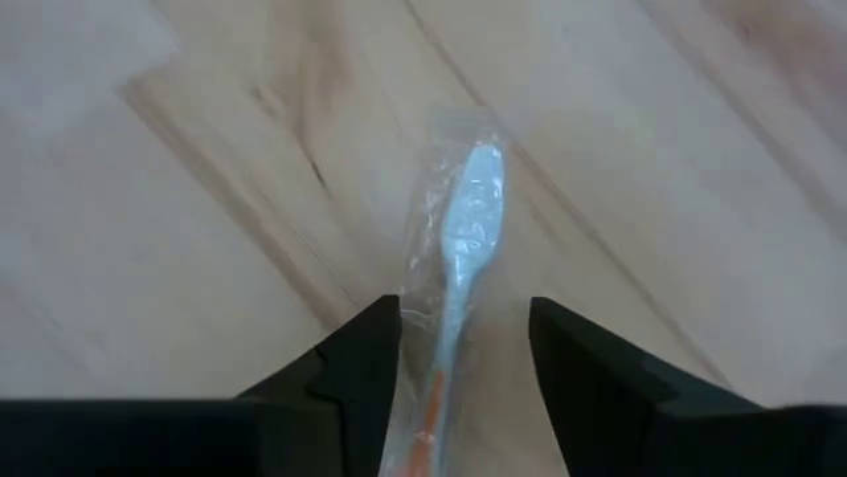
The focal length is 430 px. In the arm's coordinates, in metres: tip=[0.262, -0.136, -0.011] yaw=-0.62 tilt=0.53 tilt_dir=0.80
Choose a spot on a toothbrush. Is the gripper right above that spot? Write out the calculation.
Toothbrush: at (471, 225)
Where the gripper would land: (462, 310)
Error right in the image: about 0.002 m
Error up in the image: about 0.023 m
Image right, in the arm's axes = (cos(yaw), sin(yaw)) = (cos(-0.62), sin(-0.62)) = (0.814, -0.581)
Image up, in the arm's axes = (-sin(yaw), cos(yaw)) = (0.581, 0.814)
Move = error right * image right + error up * image up = 0.002 * (0.814, -0.581) + 0.023 * (0.581, 0.814) = (0.015, 0.018) m
Target = tip + move = (0.262, -0.136) + (0.015, 0.018) = (0.277, -0.118) m
Distance to move = sqrt(0.015^2 + 0.018^2) = 0.023 m
Lined up (within 0.02 m)? 0.023 >= 0.02, so no
